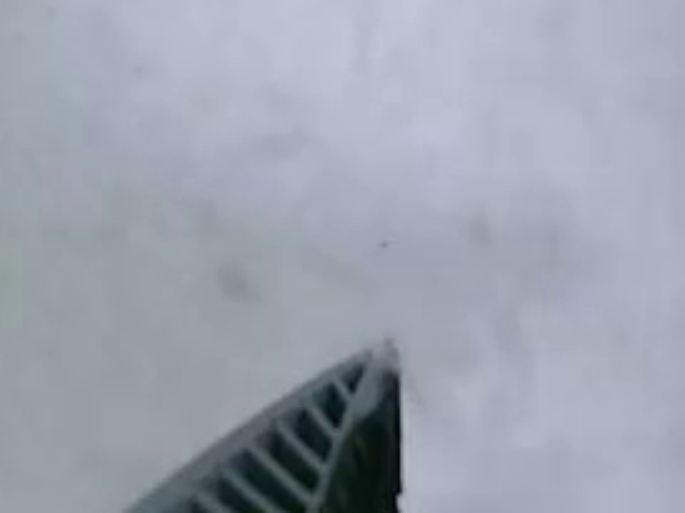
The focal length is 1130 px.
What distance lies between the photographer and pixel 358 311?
161 millimetres

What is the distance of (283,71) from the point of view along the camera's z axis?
161mm

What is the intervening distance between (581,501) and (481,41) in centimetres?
6.5

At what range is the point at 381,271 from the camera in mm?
160

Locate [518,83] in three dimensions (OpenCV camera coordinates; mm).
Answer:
(25, -24, 156)

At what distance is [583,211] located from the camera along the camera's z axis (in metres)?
0.155

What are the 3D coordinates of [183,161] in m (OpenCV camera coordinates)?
(-0.023, -0.014, 0.164)

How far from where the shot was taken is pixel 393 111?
0.521 ft

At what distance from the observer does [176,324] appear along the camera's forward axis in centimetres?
16.5

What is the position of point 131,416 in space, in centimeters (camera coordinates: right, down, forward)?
(-3.0, 2.2, 16.6)

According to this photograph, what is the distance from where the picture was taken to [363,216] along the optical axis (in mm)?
160

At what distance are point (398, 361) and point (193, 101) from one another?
47 mm

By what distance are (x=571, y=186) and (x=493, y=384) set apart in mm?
29

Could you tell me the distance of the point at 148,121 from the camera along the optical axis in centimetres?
16.4

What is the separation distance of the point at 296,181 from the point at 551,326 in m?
0.041

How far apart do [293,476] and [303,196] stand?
59 mm

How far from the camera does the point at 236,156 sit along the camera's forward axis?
16.3 cm

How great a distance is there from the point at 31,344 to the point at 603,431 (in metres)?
0.081
